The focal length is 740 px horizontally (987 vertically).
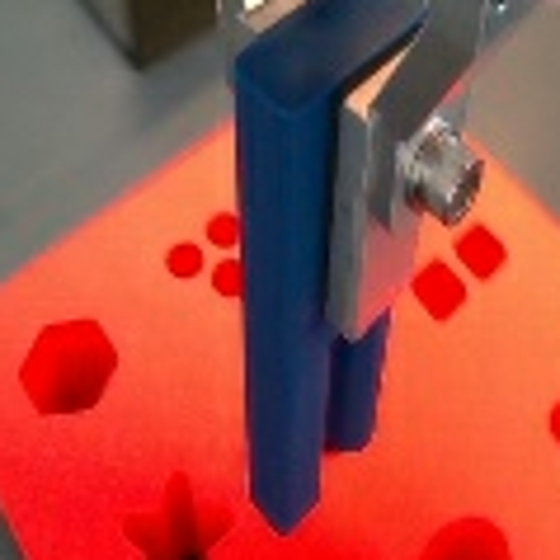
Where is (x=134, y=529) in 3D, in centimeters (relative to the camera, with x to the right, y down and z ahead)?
(-5.0, 6.4, 24.8)

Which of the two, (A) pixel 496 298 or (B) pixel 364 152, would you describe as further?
(A) pixel 496 298

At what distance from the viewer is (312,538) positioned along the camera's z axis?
243 millimetres

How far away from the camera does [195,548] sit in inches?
10.45

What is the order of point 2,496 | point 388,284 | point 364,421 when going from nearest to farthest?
point 388,284 → point 364,421 → point 2,496

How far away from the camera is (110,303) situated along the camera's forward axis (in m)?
0.292

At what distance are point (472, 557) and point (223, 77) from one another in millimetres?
267

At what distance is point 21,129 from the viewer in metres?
0.420

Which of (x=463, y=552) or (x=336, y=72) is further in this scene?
(x=463, y=552)

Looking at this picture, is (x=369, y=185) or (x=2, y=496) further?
(x=2, y=496)

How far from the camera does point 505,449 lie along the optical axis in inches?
10.27

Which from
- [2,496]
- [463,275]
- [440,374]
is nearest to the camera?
[2,496]

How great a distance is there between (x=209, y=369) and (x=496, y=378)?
0.355 feet

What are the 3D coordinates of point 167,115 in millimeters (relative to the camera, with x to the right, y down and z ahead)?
(-64, -68, 426)

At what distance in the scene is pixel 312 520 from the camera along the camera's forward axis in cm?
24.6

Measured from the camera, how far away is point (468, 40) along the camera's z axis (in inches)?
4.04

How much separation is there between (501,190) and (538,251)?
0.095ft

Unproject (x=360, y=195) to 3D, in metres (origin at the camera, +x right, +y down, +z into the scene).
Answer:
(0.013, -0.010, 0.118)

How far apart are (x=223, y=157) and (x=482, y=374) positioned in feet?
0.440

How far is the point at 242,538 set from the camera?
243 millimetres

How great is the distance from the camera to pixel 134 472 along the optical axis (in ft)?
0.835

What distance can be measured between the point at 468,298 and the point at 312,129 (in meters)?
0.194

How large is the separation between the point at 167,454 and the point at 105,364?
55 millimetres
